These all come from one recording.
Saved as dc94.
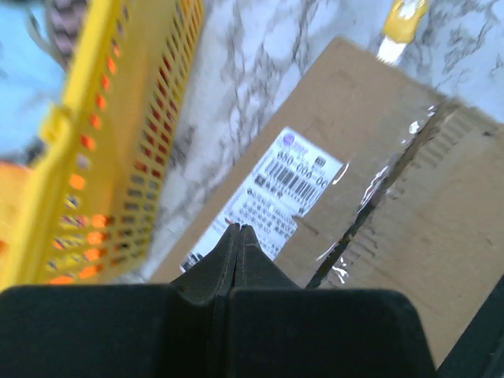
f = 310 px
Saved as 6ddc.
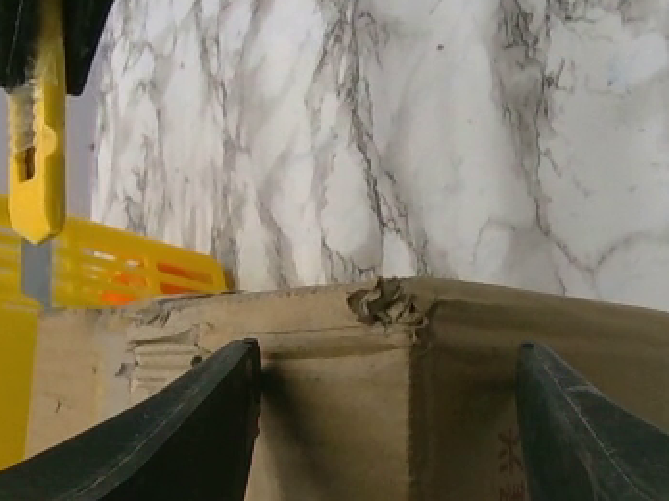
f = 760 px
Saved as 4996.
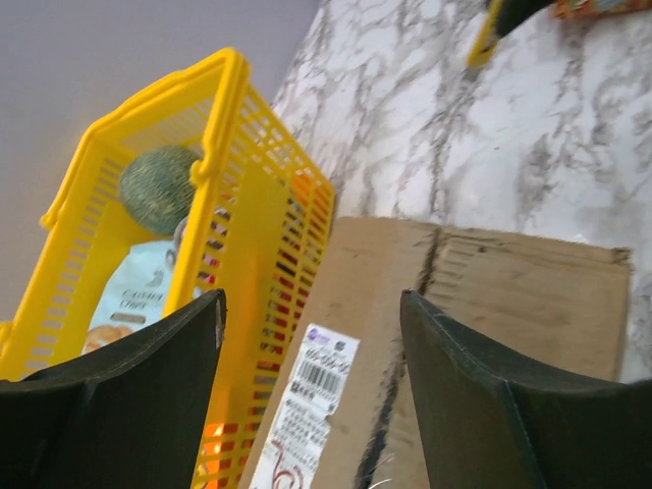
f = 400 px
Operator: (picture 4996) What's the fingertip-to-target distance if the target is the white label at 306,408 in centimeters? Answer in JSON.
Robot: {"answer_cm": 13.3}
